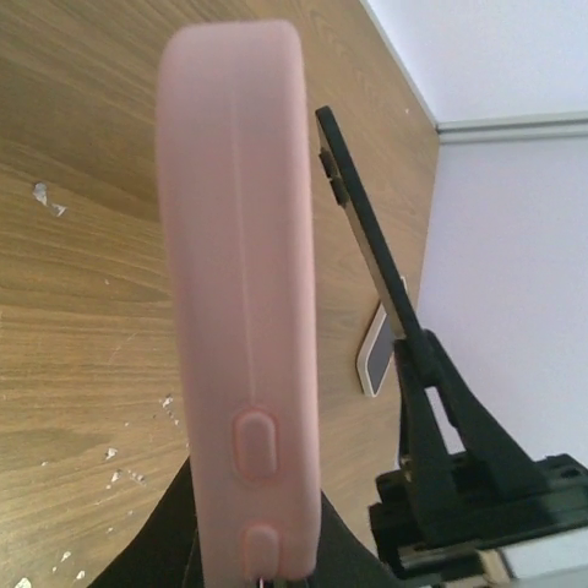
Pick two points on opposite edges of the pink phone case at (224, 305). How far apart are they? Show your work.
Actual span ≈ 1.4 cm
Edges: (175, 308), (315, 301)
Apparent span = √((315 - 175)² + (308 - 301)²) = 140 px
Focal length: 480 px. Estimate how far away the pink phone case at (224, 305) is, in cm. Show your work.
Depth = focal length · actual span / apparent span = 480 · 1.4 / 140 = 4.8 cm
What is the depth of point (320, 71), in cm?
39.5
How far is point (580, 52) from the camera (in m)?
0.529
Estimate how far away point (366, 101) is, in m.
0.481
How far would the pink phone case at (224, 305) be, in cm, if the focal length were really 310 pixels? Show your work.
Depth = focal length · actual span / apparent span = 310 · 1.4 / 140 = 3.1 cm
